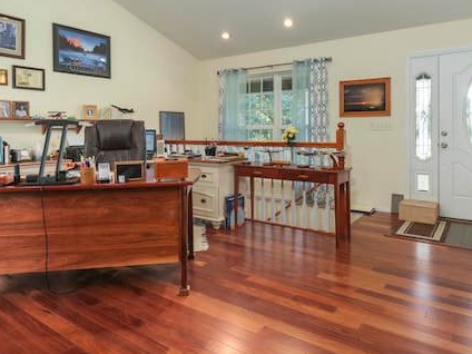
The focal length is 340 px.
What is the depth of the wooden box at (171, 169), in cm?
243.9
